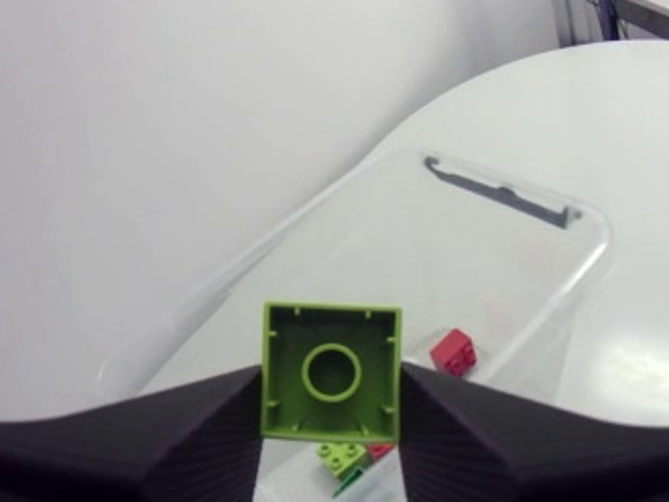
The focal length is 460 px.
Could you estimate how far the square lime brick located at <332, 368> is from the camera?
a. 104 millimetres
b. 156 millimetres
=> a
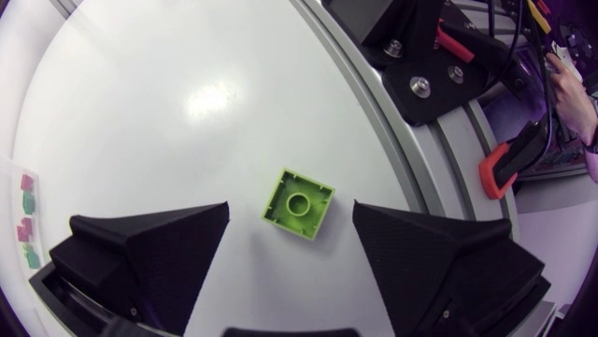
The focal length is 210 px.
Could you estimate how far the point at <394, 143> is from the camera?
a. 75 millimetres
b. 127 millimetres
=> b
